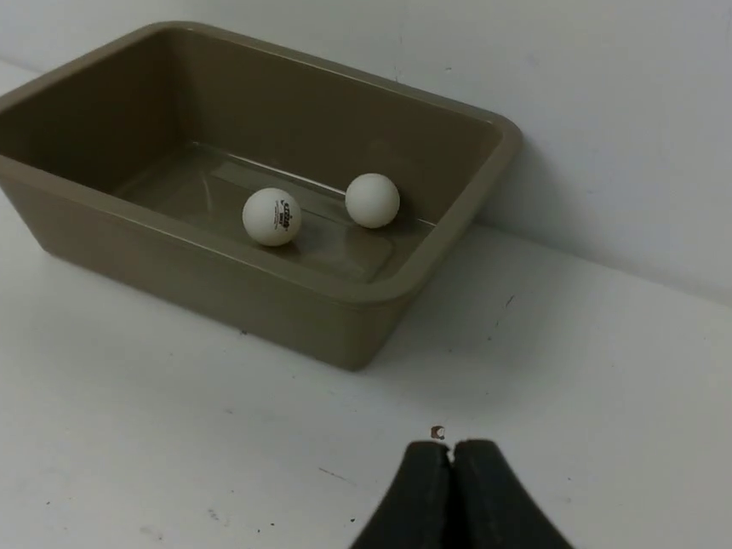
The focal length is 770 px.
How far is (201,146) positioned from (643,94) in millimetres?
352

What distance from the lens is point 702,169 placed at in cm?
49.9

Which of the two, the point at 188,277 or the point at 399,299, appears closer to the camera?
the point at 399,299

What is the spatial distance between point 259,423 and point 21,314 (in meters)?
0.173

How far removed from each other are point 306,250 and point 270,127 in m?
0.115

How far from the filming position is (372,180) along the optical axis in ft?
1.849

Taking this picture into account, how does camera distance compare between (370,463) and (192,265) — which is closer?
(370,463)

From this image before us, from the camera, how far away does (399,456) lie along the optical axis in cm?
42.4

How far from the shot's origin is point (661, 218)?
53.2cm

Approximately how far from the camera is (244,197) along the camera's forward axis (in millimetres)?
605

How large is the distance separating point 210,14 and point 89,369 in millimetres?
297

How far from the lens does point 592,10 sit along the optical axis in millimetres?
475

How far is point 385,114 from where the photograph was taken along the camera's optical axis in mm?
559

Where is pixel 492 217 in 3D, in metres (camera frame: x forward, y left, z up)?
(0.596, -0.098, 0.045)

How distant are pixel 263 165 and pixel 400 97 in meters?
0.144

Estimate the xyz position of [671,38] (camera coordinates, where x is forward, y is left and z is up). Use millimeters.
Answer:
(462, -186, 143)

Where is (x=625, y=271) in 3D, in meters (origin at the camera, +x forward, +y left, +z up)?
(0.567, -0.194, 0.002)

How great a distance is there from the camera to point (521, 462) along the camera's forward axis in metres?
0.425

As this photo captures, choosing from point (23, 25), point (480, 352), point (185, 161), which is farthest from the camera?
point (23, 25)

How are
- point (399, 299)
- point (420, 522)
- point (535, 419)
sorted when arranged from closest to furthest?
point (420, 522) < point (399, 299) < point (535, 419)

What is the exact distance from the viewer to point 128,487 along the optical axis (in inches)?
15.92

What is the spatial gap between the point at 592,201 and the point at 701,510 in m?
0.233

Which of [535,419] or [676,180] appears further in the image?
[676,180]
